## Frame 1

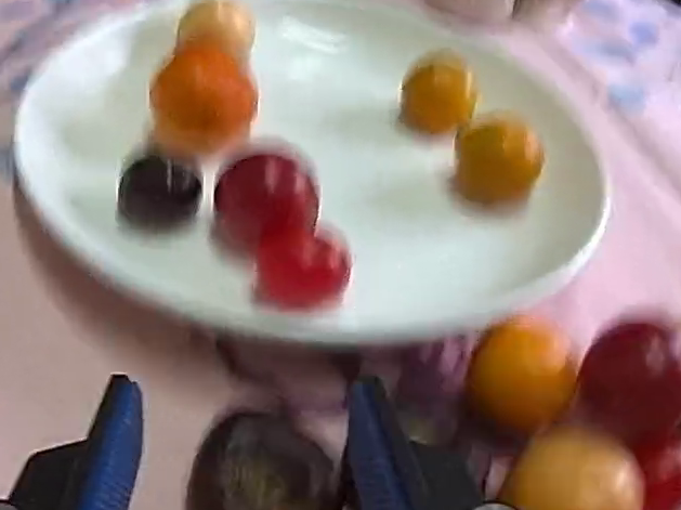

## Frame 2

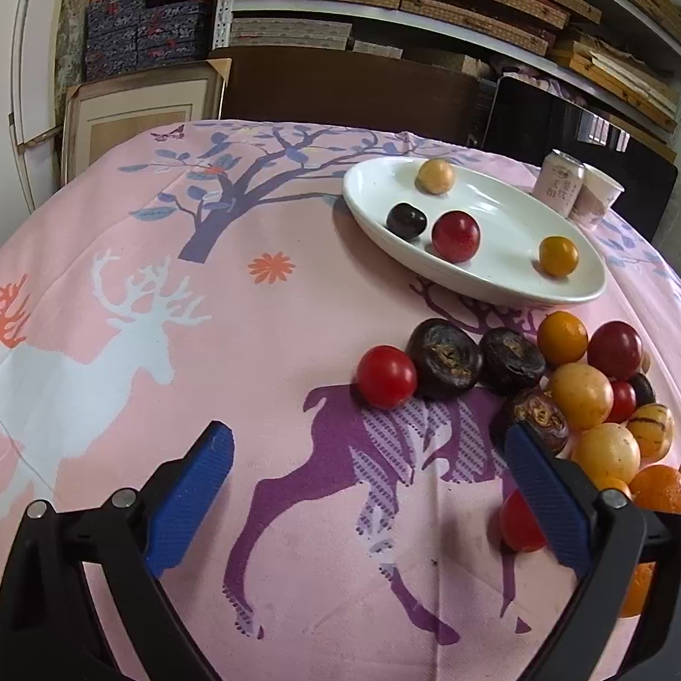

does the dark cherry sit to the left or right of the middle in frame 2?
right
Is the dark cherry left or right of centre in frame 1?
left
